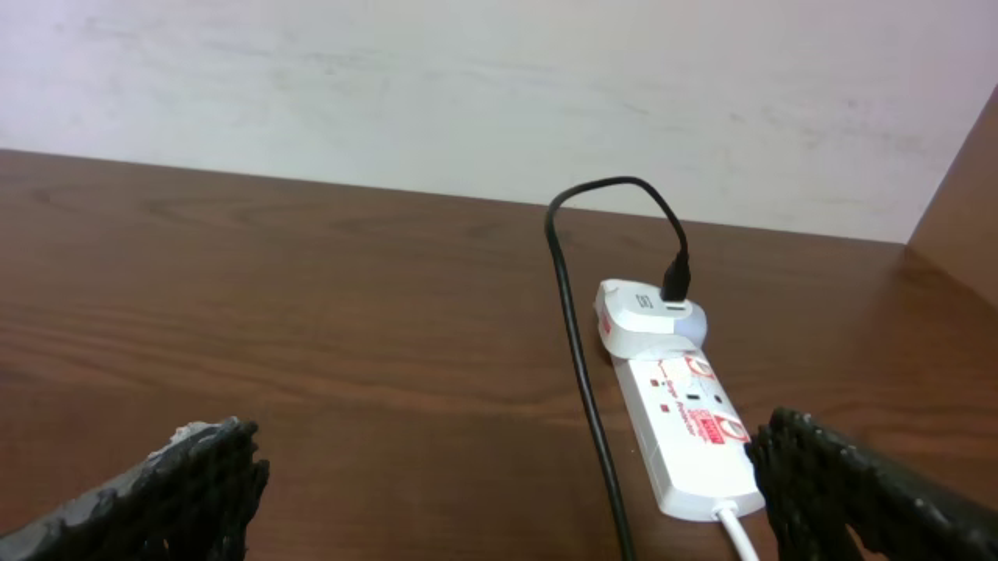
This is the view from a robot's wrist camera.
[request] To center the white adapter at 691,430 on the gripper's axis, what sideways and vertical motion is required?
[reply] 116 millimetres right, 135 millimetres down
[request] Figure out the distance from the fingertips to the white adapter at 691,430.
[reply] About 242 millimetres
